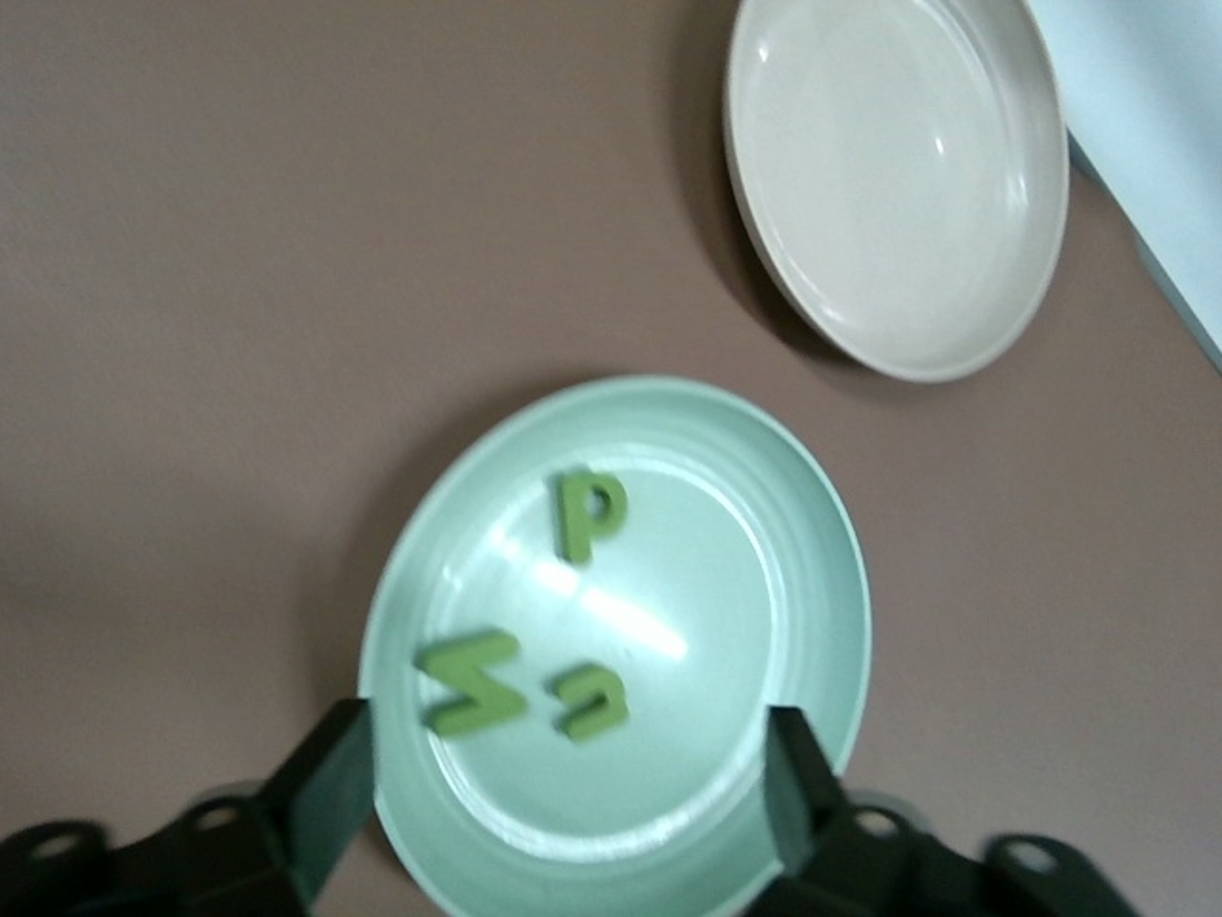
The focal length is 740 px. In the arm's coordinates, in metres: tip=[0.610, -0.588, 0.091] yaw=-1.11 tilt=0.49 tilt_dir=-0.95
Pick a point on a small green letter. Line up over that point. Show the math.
Small green letter: at (592, 497)
Where the gripper would land: (457, 653)
Gap right in the image ≈ 0.054 m
Gap up in the image ≈ 0.049 m
Image right, in the arm's axes = (cos(yaw), sin(yaw)) = (cos(-1.11), sin(-1.11)) = (0.445, -0.896)
Image up, in the arm's axes = (-sin(yaw), cos(yaw)) = (0.896, 0.445)
Move = gap right × image right + gap up × image up = 0.054 × (0.445, -0.896) + 0.049 × (0.896, 0.445) = (0.068, -0.027) m
Goal = tip + move = (0.610, -0.588) + (0.068, -0.027) = (0.678, -0.615) m
Length of the move = √(0.068² + (-0.027)²) = 0.073 m
Lined up already (within 0.02 m)? 0.073 ≥ 0.02, so no
